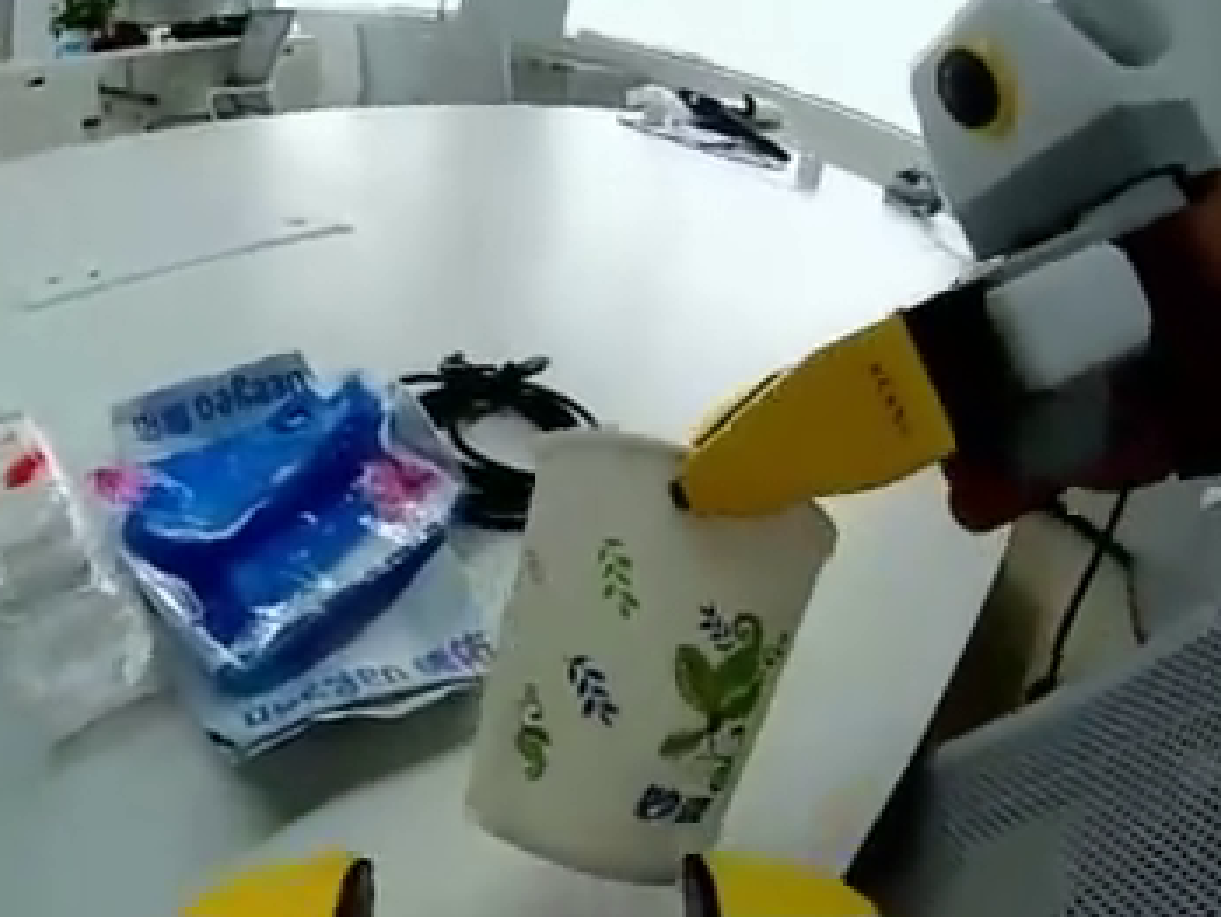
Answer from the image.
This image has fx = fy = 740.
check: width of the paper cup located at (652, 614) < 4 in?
yes
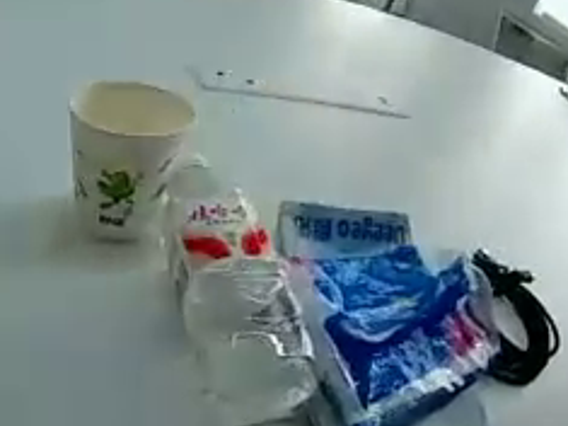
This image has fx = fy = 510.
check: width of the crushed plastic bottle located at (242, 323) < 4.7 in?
yes
